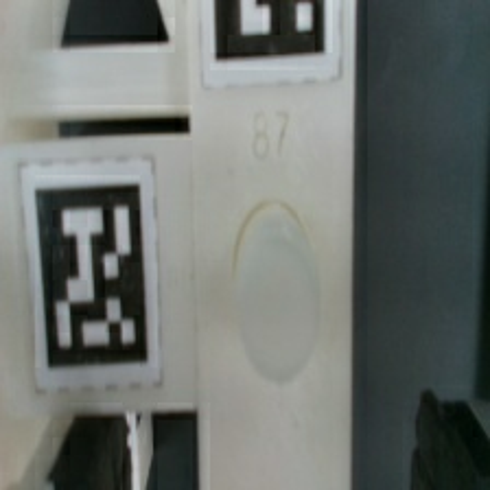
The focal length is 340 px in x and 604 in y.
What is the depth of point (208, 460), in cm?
7.3
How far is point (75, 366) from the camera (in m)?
0.070
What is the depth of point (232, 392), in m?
0.071
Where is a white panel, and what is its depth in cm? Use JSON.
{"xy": [274, 285], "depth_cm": 6.8}
